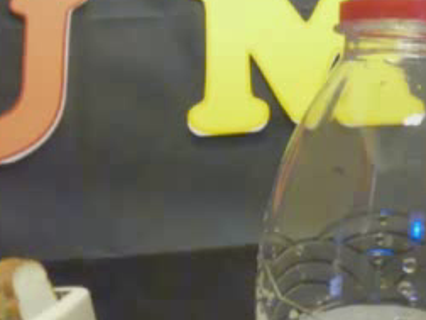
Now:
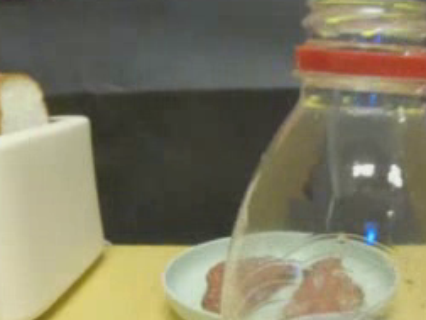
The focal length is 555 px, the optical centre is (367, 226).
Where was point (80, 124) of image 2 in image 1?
[82, 295]
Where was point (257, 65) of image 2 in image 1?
[226, 224]
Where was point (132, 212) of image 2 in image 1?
out of view
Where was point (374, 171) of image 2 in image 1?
moved
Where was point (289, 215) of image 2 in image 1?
moved
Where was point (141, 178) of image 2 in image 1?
out of view
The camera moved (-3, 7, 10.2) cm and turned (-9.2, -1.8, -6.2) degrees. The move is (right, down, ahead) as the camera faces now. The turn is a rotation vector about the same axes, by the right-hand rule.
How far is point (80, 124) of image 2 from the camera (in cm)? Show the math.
Match in image 1: (82, 295)
Lens distortion: too large to triangulate
Estimated depth ≈ 44.5 cm
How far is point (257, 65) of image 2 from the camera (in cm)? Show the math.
Match in image 1: (226, 224)
Lens distortion: too large to triangulate
Estimated depth ≈ 59.0 cm
